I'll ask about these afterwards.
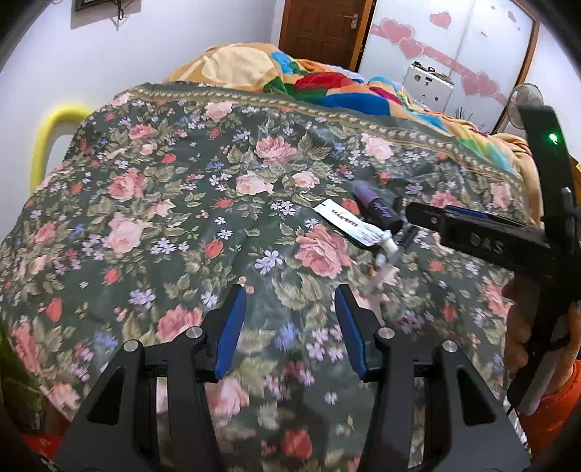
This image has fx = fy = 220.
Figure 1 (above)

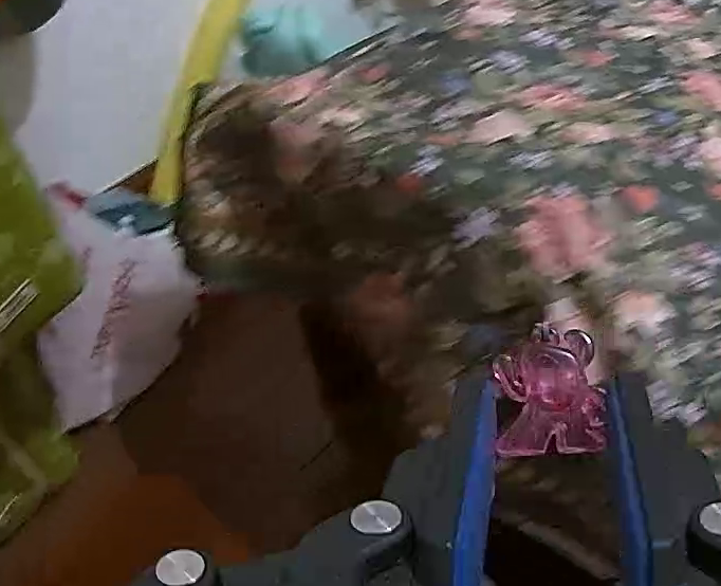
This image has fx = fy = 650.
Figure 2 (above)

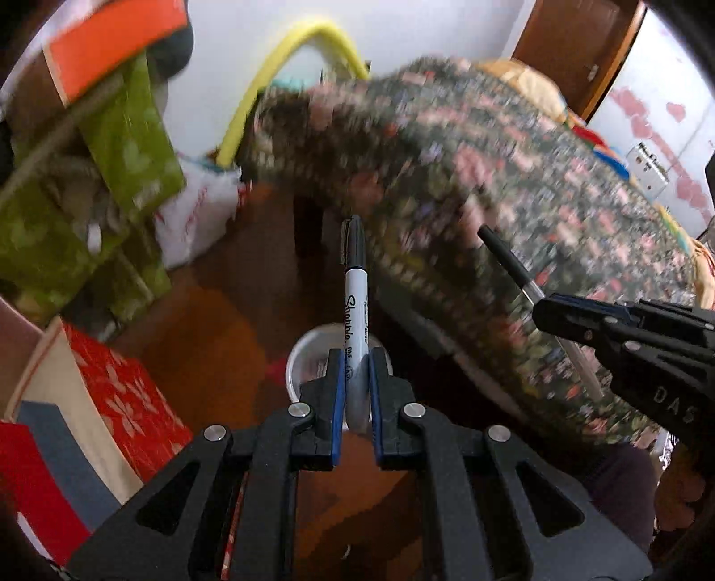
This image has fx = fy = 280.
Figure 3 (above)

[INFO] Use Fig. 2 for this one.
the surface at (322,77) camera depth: 535 mm
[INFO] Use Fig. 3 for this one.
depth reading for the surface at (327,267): 750 mm
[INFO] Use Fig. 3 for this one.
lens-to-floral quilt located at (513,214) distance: 287 mm
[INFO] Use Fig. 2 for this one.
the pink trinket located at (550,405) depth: 114 mm
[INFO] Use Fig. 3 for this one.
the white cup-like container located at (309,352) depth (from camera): 498 mm
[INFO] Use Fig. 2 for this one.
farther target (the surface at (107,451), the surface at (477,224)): The surface at (107,451)
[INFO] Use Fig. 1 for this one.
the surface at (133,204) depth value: 221 mm
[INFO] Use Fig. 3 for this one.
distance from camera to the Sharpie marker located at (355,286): 124 mm
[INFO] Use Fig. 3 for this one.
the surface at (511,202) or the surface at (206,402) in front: The surface at (511,202)
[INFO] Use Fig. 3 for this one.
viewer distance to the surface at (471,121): 368 mm
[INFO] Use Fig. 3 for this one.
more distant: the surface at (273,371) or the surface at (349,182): The surface at (273,371)
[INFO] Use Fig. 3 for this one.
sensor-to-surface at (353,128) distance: 316 mm
